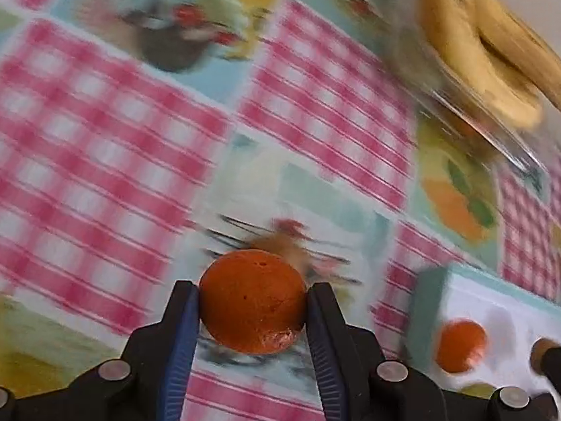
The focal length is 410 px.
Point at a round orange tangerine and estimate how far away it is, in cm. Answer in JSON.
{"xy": [253, 297], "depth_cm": 10.8}
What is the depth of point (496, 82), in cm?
25.1
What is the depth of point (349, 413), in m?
0.065
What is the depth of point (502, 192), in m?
0.324
